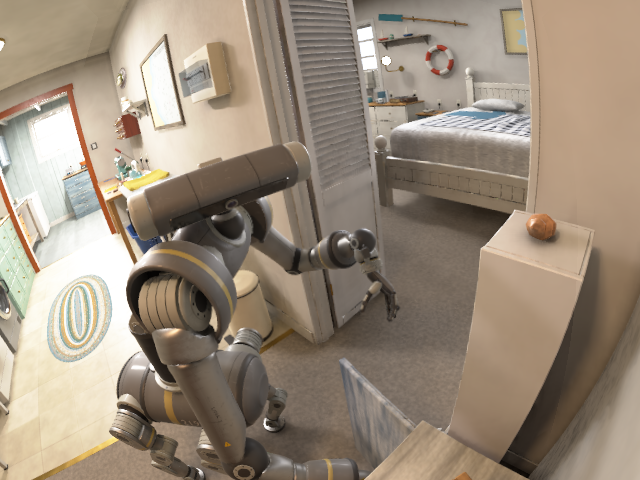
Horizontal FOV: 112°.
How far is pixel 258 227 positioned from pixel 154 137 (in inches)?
95.56

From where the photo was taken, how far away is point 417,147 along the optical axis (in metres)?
2.77

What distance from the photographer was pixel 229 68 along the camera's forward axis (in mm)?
1224

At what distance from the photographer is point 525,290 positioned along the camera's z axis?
0.43m

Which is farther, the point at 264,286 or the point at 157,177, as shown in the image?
the point at 157,177

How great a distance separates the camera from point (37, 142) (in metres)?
4.75

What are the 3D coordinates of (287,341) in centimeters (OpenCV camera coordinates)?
(-18.1, 56.4, 175.9)

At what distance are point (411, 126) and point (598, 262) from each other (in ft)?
8.84

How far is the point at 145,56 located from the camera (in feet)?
6.71

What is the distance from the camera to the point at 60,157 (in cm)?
516.7

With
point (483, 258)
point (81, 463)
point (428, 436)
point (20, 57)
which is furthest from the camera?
point (20, 57)

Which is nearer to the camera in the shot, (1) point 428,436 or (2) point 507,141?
(1) point 428,436

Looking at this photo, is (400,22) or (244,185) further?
(400,22)

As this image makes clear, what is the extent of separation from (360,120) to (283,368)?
1.30 metres

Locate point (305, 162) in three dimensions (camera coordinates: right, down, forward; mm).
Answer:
(-28, -147, 611)

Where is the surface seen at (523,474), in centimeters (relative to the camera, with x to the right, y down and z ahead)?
(75.6, 87.2, 83.2)

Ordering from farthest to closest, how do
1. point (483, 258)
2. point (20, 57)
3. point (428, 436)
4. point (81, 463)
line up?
point (20, 57) → point (81, 463) → point (428, 436) → point (483, 258)

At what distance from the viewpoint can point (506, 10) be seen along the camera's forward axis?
3025mm

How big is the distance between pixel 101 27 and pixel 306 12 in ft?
8.80

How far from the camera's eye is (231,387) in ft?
2.71

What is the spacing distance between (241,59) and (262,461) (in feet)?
4.27

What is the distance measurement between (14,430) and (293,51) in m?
2.65

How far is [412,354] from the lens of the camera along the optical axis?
4.995ft
